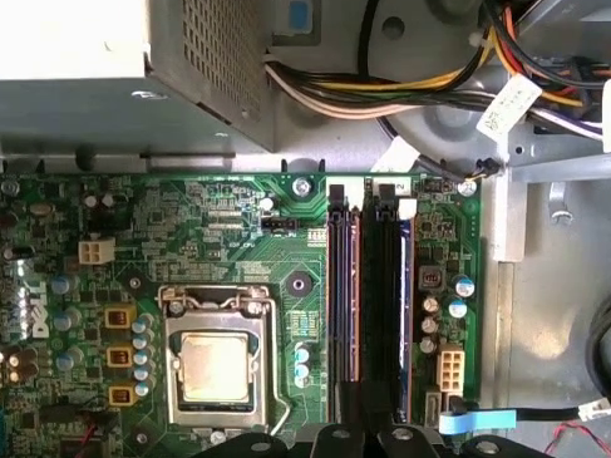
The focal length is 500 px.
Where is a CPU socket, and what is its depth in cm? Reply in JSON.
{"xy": [218, 326], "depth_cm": 22.2}
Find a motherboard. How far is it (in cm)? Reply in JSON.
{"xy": [172, 314], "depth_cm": 22.6}
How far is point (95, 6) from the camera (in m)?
0.075
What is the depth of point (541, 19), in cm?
15.8
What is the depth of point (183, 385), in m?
0.226
